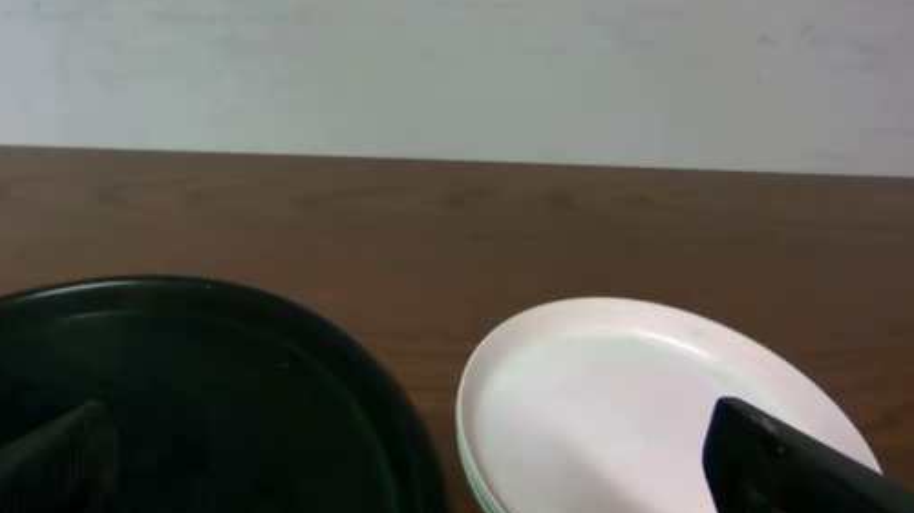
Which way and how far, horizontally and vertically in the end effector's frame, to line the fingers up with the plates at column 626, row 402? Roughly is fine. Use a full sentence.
The sideways and vertical offset from the gripper's axis to the plates at column 626, row 402 is 12 centimeters right and 14 centimeters down.
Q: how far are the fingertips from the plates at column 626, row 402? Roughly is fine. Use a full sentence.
The Euclidean distance from the gripper fingertips to the plates at column 626, row 402 is 26 centimeters.
